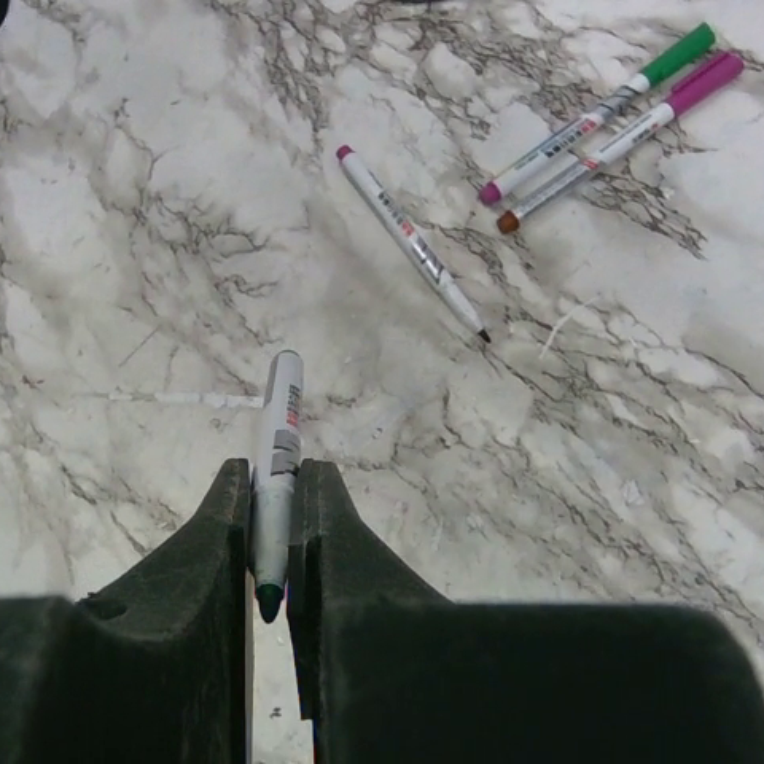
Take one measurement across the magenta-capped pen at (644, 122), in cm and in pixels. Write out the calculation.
Real size ≈ 14.2 cm
Endpoints: (498, 225), (739, 56)
Apparent size = √((739 − 498)² + (225 − 56)²) = 294 px
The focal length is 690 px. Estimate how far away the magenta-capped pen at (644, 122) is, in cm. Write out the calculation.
Depth = focal length × real size ÷ apparent size = 690 × 14.2 ÷ 294 = 33.3 cm
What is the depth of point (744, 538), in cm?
28.3
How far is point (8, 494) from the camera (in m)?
0.370
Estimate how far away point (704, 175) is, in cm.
32.9
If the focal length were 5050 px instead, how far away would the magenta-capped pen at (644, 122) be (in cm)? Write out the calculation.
Depth = focal length × real size ÷ apparent size = 5050 × 14.2 ÷ 294 = 243.9 cm
